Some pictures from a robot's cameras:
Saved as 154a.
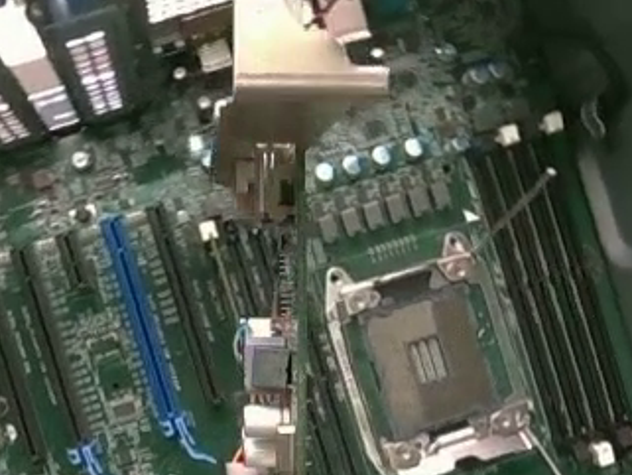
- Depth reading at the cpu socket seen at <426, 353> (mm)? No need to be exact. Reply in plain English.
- Depth: 351 mm.
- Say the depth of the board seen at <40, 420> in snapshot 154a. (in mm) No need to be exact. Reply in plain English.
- 320 mm, roughly.
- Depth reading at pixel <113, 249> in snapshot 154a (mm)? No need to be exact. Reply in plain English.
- Looks like 326 mm.
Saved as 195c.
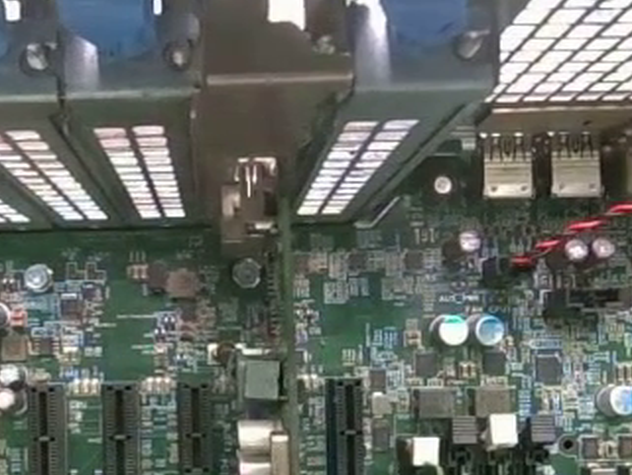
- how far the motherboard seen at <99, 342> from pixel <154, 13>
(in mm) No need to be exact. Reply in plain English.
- Close to 125 mm.
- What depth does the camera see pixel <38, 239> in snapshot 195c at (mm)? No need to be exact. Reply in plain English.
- 212 mm or so.
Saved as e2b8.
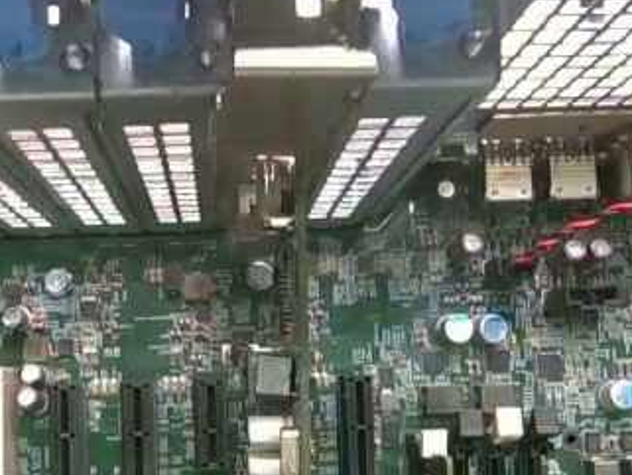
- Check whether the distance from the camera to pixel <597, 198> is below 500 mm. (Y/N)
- Y.
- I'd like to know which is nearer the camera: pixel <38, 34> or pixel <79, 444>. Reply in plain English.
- Pixel <38, 34> is the nearer one.
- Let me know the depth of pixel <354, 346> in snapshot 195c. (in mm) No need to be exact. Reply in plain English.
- Pixel <354, 346> in snapshot 195c sits about 218 mm away.
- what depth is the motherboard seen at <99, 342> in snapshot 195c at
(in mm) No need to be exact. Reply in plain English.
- It's about 209 mm away.
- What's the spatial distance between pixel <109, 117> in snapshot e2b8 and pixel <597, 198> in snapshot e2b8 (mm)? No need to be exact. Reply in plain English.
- About 149 mm, straight-line.
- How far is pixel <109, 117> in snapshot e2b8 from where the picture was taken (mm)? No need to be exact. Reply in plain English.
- It's about 129 mm away.
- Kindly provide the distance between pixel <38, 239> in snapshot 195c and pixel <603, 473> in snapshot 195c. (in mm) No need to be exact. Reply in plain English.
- They're about 168 mm apart.
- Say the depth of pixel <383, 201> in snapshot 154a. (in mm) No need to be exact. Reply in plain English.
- Close to 356 mm.
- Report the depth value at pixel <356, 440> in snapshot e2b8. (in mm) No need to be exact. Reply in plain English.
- About 215 mm.
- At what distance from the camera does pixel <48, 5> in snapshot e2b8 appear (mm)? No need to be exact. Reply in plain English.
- I'd say 117 mm.
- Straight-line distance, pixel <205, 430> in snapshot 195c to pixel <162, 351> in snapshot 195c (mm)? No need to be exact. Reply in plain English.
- Close to 26 mm.
